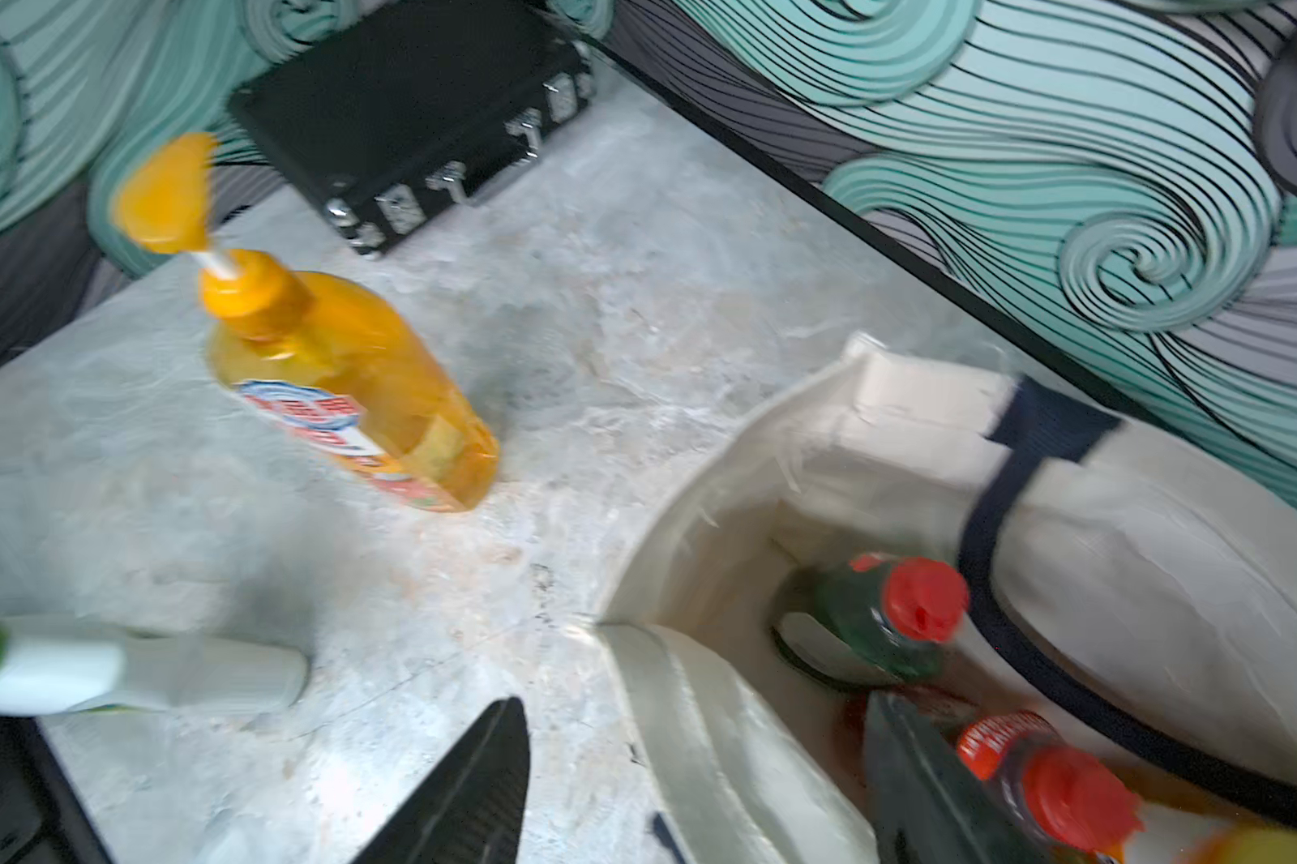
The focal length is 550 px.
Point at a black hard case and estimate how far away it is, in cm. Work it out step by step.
Pixel: (413, 97)
Opposite edges: (289, 183), (552, 23)
Span in pixels = sqrt((552 - 289)**2 + (183 - 23)**2) = 308 px
Actual span ~ 29.8 cm
Distance from the camera = focal length * actual span / span in pixels = 550 * 29.8 / 308 = 53.2 cm
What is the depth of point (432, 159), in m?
0.512
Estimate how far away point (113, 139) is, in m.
0.492
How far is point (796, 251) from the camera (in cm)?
54.7
